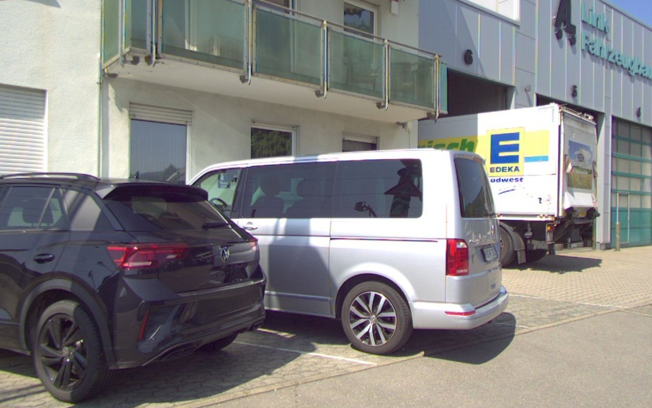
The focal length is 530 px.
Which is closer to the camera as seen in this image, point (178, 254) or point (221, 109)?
point (178, 254)

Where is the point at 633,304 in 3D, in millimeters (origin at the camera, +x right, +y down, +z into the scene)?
(4682, 1484, 8337)

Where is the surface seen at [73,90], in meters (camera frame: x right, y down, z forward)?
(-3.59, -1.56, 7.29)

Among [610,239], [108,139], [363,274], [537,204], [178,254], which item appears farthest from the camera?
[610,239]

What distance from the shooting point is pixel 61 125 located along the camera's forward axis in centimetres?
721

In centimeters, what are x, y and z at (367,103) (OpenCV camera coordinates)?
(76, -182, 1005)

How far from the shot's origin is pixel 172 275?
133 inches

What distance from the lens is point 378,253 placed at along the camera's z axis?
4.99 m

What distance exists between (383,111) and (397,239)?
244 inches

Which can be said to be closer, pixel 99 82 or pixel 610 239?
pixel 99 82

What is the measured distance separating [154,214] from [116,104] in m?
4.59

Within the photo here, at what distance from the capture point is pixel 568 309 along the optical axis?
25.1 feet

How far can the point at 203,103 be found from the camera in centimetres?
863

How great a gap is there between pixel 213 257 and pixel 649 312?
679 cm

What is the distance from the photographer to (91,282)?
336 cm

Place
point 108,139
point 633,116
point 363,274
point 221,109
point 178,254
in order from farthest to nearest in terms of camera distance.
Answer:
point 633,116, point 221,109, point 108,139, point 363,274, point 178,254

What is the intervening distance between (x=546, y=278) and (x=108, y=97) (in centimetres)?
891

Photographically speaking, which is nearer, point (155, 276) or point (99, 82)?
point (155, 276)

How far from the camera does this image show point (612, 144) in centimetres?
1954

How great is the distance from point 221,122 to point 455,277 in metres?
5.46

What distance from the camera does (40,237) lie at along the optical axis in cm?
362

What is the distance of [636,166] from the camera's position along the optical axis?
21.6 meters

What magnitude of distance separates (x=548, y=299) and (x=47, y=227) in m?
7.52
